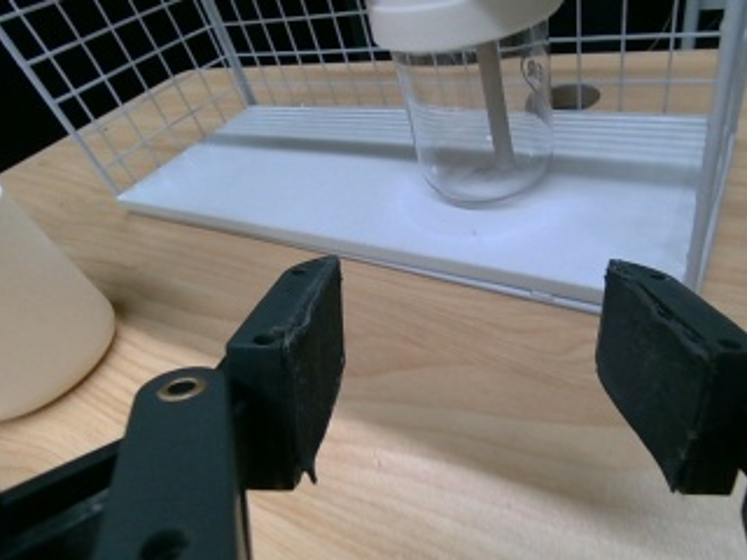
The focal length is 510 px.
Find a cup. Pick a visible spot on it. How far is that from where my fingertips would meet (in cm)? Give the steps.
Where the fingertips would meet: at (471, 309), depth ≈ 11.2 cm
Cup: at (24, 313), depth ≈ 23.0 cm
Ahead = object depth − fingertip depth = 23.0 − 11.2 = 11.8 cm
Right of the fingertips ≈ -19.4 cm
Down from the fingertips ≈ 0.9 cm
Total distance = √(ahead² + right² + down²) = √(11.8² + (-19.4)² + 0.9²) = 22.7 cm
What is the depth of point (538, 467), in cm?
17.2
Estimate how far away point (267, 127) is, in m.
0.419
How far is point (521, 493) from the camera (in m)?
0.167
